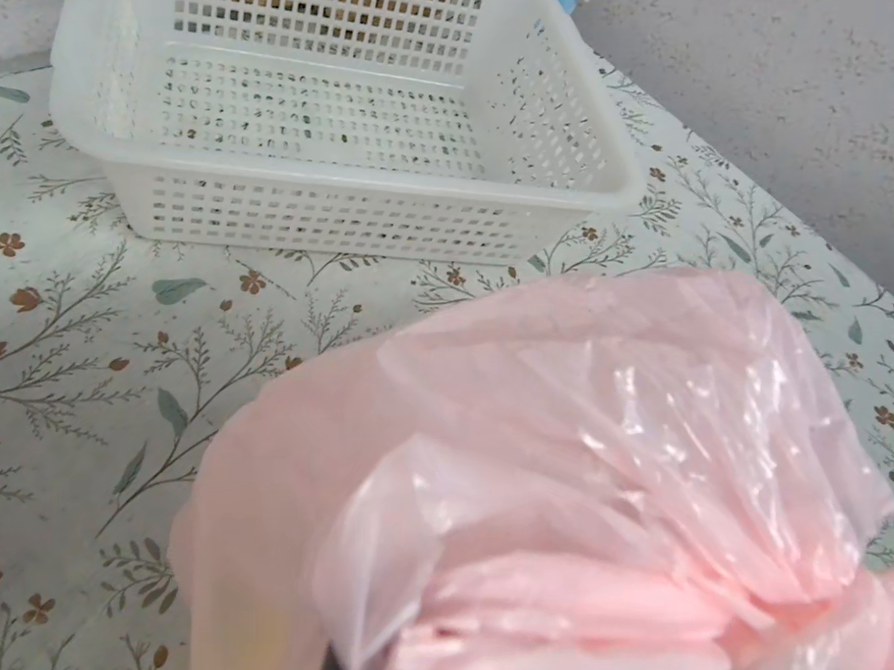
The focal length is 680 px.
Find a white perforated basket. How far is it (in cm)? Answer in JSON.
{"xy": [311, 85], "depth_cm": 55.6}
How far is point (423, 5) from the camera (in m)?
0.56
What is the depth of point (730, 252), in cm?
57.8
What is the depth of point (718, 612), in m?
0.10
